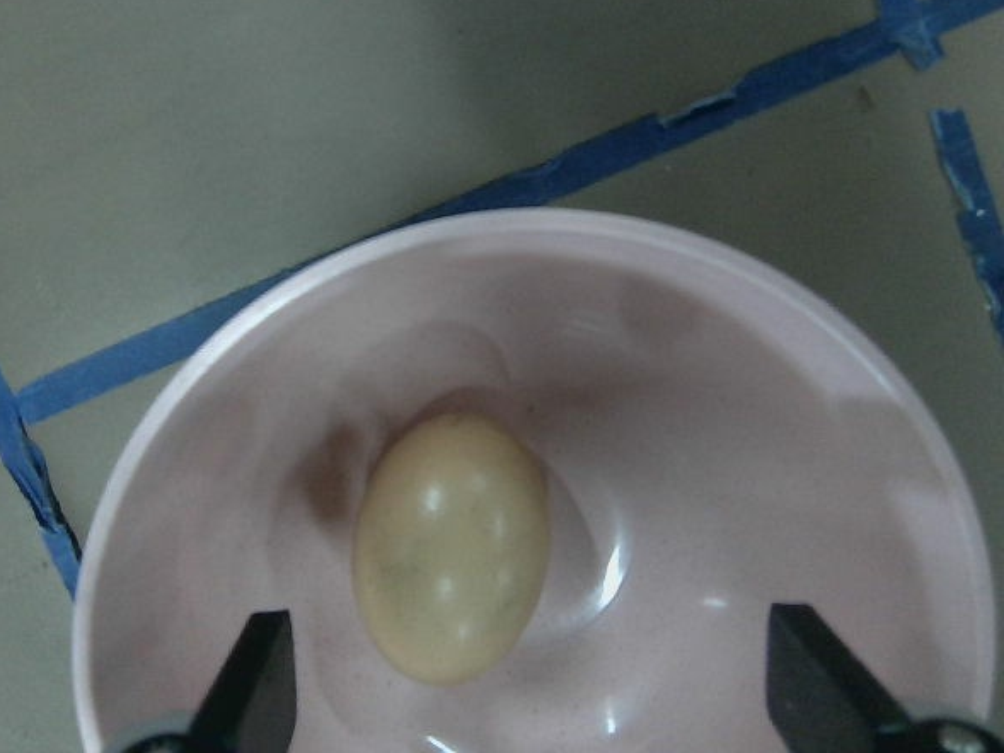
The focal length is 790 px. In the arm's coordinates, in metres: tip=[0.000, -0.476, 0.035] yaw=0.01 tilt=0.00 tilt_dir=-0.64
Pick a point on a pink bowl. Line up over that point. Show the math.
Pink bowl: pixel (732, 379)
Spot straight below the gripper: (522, 618)
Offset right in the image ≈ 0.047 m
Offset up in the image ≈ 0.049 m
Image right, in the arm's axes = (cos(yaw), sin(yaw)) = (cos(0.01), sin(0.01)) = (1.000, 0.010)
Image up, in the arm's axes = (-sin(yaw), cos(yaw)) = (-0.010, 1.000)
Move = offset right × image right + offset up × image up = 0.047 × (1.000, 0.010) + 0.049 × (-0.010, 1.000) = (0.047, 0.049) m
New position = tip + move = (0.000, -0.476) + (0.047, 0.049) = (0.047, -0.427) m
Distance to move = √(0.047² + 0.049²) = 0.068 m
Lined up already (within 0.02 m)? 0.068 ≥ 0.02, so no
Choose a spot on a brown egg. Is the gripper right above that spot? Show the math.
Brown egg: pixel (452, 547)
Spot straight below the gripper: (522, 618)
Offset right in the image ≈ -0.015 m
Offset up in the image ≈ 0.016 m
Image right, in the arm's axes = (cos(yaw), sin(yaw)) = (cos(0.01), sin(0.01)) = (1.000, 0.010)
Image up, in the arm's axes = (-sin(yaw), cos(yaw)) = (-0.010, 1.000)
Move = offset right × image right + offset up × image up = -0.015 × (1.000, 0.010) + 0.016 × (-0.010, 1.000) = (-0.015, 0.016) m
New position = tip + move = (0.000, -0.476) + (-0.015, 0.016) = (-0.015, -0.460) m
Distance to move = √((-0.015)² + 0.016²) = 0.022 m
Lined up (within 0.02 m)? 0.022 ≥ 0.02, so no
